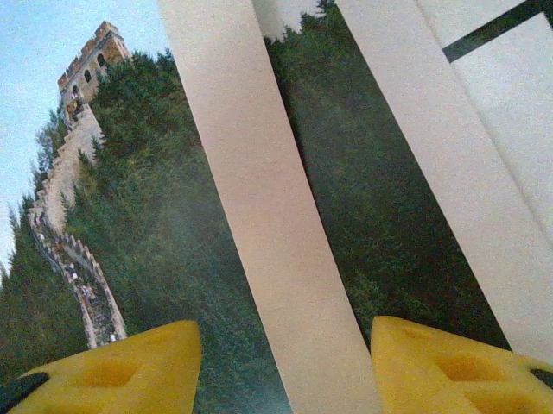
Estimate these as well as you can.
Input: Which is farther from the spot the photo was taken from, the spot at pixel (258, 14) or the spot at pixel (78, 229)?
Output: The spot at pixel (78, 229)
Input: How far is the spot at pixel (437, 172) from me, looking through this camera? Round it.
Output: 8 cm
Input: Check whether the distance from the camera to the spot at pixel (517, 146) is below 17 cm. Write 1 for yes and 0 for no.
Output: 1
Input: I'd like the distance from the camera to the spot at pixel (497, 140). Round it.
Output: 8 cm
